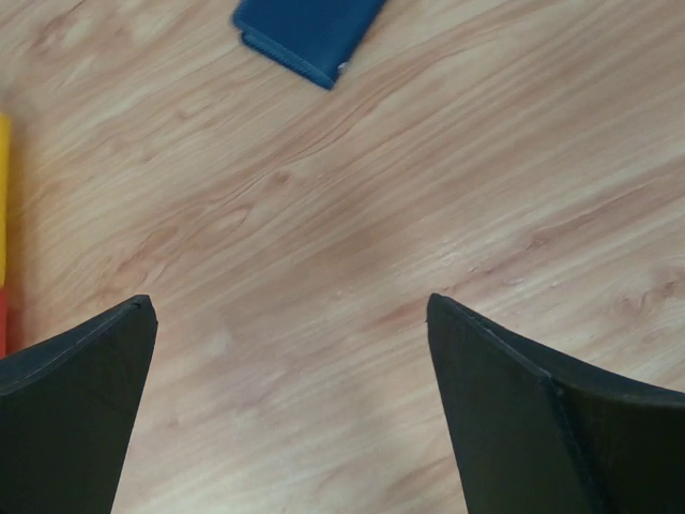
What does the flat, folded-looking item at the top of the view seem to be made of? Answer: Leather or a leather-like material
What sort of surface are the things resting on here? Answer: A light wood-grain surface
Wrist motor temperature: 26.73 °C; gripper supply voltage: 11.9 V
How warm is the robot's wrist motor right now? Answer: The wrist motor is reading 26.73 °C.
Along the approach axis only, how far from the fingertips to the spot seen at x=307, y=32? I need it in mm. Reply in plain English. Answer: Around 204 millimeters forward.
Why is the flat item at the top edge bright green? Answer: It isn't bright green; it's dark blue.
